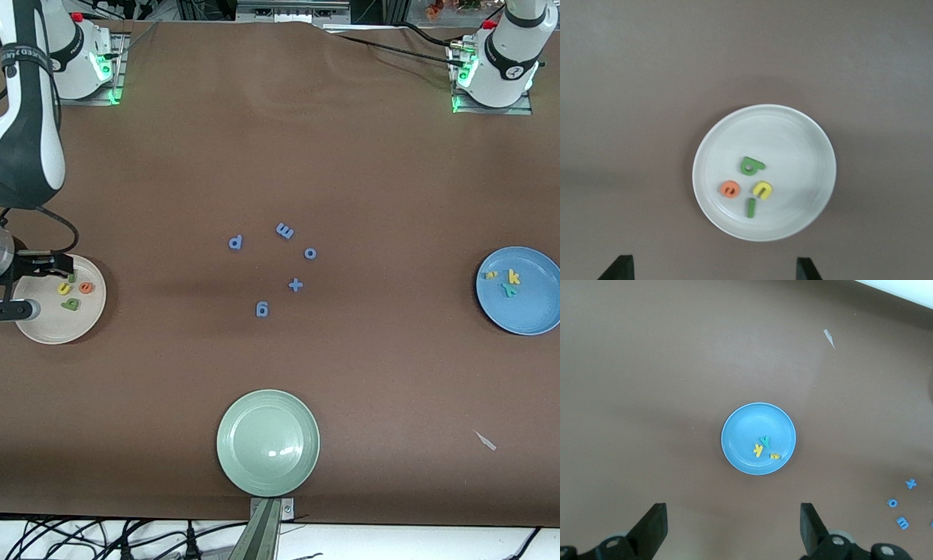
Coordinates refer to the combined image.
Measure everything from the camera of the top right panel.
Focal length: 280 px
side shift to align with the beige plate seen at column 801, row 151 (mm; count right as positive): 106
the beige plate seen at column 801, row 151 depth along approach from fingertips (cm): 23.5
